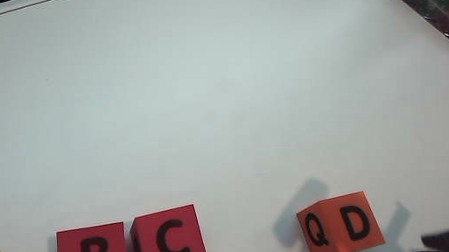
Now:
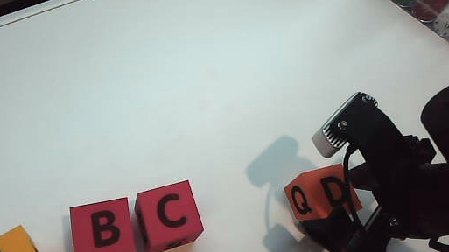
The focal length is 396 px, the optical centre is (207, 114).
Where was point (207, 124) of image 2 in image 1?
[215, 138]
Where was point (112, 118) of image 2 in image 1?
[110, 126]
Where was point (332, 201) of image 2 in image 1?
[352, 235]
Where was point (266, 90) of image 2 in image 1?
[280, 102]
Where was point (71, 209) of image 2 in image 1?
[58, 234]
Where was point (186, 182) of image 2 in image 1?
[191, 206]
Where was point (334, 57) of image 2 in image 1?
[354, 69]
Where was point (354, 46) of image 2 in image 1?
[376, 59]
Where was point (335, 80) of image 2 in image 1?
[355, 94]
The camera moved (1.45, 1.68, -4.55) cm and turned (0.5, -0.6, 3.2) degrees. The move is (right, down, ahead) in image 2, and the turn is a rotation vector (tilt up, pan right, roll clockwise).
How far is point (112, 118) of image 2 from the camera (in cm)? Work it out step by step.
In image 1: (110, 126)
Lens distortion: small
With the camera's turn undone = (110, 126) rotated by (-0.5, 0.6, -3.2) degrees = (115, 135)
Shift in y = 135 − 118 = 17 px
Pixels from centre = 135 − 114 = 21 px
Depth = (focal length × move down − pixels from centre × move ahead) / shift = (396 × 1.68 − 21 × (-4.55)) / 17 = (665.28 − (-95.55)) / 17 = 760.83 / 17 = 44.8 cm
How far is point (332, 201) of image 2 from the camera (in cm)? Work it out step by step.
In image 1: (352, 235)
Lens distortion: small
With the camera's turn undone = (352, 235) rotated by (-0.5, 0.6, -3.2) degrees = (364, 231)
Shift in x = 364 − 332 = 32 px
Pixels from centre = 364 − 207 = 157 px
Depth = (focal length × move right − pixels from centre × move ahead) / shift = (396 × 1.45 − 157 × (-4.55)) / 32 = (574.2 − (-714.35)) / 32 = 1288.55 / 32 = 40.3 cm
